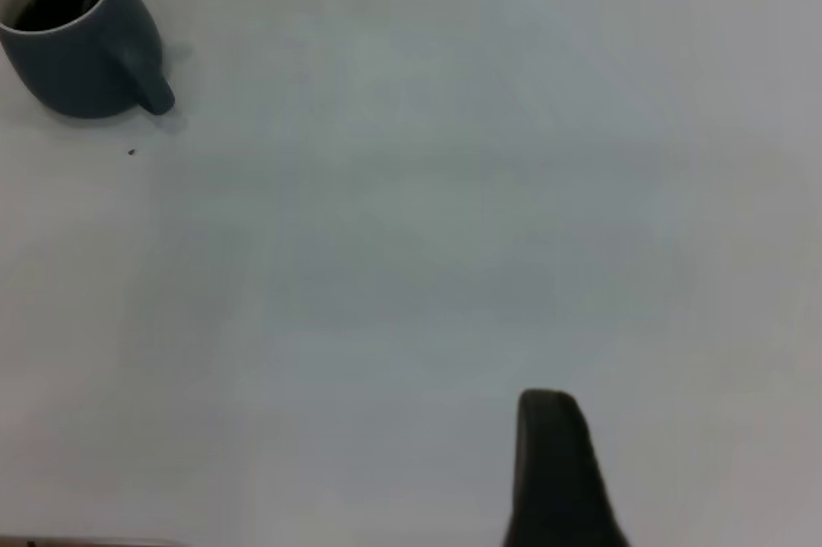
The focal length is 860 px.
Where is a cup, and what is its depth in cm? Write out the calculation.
Location: (78, 43)
Edges: (19, 75), (143, 4)
Apparent size = √((143 − 19)² + (75 − 4)²) = 143 px
Real size ≈ 9.2 cm
Distance = focal length × real size / apparent size = 860 × 9.2 / 143 = 55.3 cm
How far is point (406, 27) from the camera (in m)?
0.625
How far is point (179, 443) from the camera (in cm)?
48.5
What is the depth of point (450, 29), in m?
0.621
